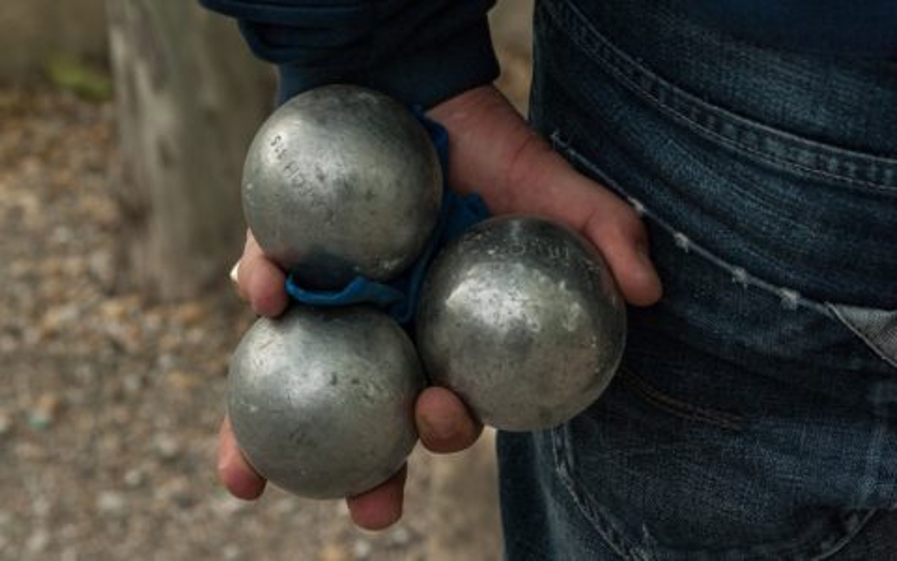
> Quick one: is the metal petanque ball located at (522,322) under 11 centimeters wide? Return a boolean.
True
